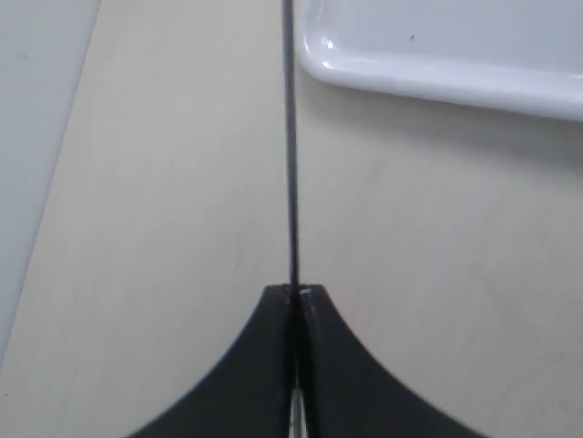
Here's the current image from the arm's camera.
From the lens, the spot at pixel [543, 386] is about 15.8 centimeters away.
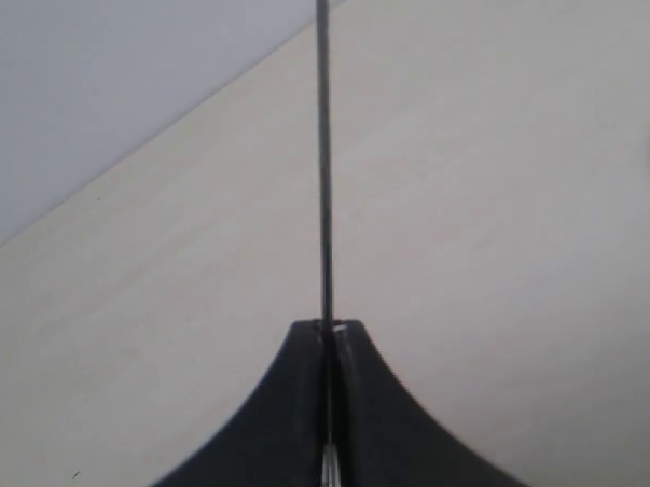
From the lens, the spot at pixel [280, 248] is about 31.3 centimeters away.
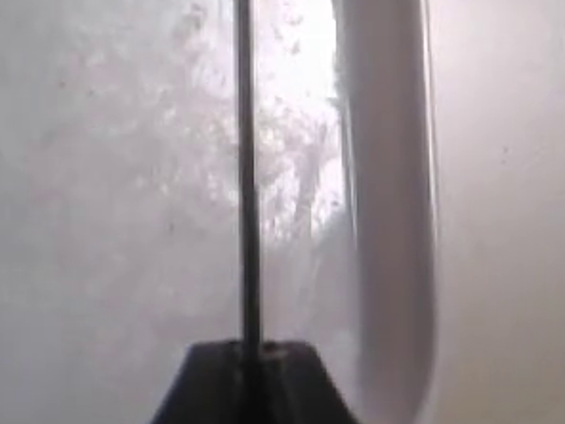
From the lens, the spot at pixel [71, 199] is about 13.6 centimeters away.
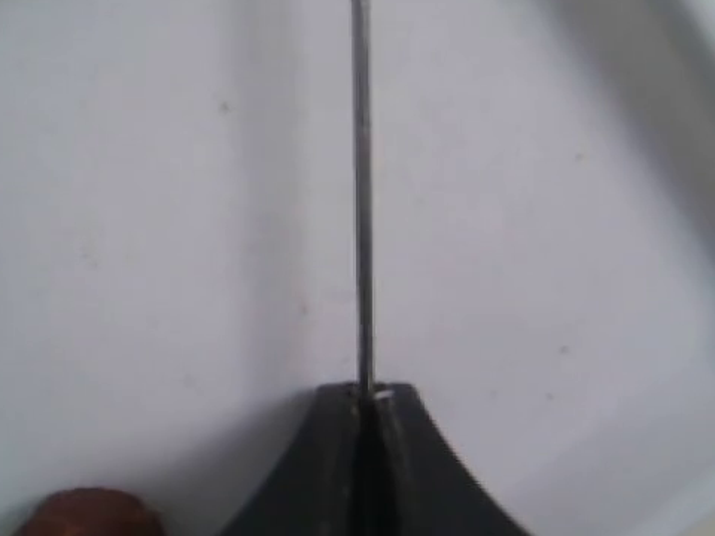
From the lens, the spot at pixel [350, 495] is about 8.9 centimeters away.
